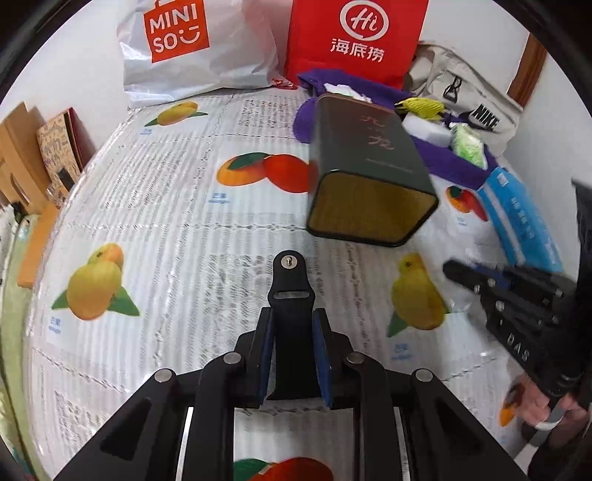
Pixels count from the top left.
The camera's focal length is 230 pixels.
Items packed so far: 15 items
Give the depth of the spot at pixel (260, 344) relative to the camera. Tell me briefly.
Depth: 9 cm.
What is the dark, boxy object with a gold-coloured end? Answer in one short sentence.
It looks like a dark metal tin lying on its side.
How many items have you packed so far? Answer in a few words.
15 items
how about the black strap seen at (291, 296), is it farther than 30 cm from the camera
no
Looking at this photo, what's the depth of the cloth seen at (148, 222)? Tell me briefly.
15 cm.
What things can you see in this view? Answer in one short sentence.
I can see a fruit-print tablecloth, a dark tin, a white bag, a red bag, a purple cloth, a blue and white packet, a black strap, gripper parts and a hand.
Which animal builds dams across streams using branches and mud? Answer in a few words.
The beaver
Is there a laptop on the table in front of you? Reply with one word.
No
